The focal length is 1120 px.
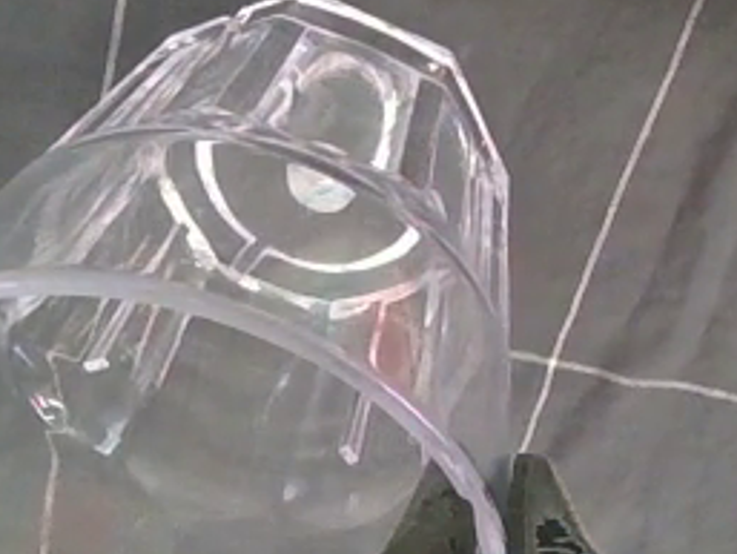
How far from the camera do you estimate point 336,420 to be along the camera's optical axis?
16.7 centimetres

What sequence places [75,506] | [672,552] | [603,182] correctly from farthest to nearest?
1. [672,552]
2. [603,182]
3. [75,506]

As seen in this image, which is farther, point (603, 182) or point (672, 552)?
point (672, 552)

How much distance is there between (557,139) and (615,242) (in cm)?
2.6

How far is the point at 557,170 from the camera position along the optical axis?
8.51 inches

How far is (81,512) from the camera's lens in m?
0.156

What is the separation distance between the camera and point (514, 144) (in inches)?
8.39

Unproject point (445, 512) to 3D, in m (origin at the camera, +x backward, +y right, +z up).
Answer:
(-0.117, 0.008, -0.025)

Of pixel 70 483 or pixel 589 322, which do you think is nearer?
pixel 70 483

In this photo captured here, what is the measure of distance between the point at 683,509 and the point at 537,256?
78 mm

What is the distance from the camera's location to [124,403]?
0.532 feet

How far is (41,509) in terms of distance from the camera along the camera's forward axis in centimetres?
15.3

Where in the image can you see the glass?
(199,322)

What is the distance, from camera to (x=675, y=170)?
217 millimetres

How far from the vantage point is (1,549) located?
5.79 inches

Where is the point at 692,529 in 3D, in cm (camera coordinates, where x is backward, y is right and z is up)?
(-25.9, 7.8, -6.1)

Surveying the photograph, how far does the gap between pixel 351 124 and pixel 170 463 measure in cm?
5.6

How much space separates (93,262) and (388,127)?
0.070 m
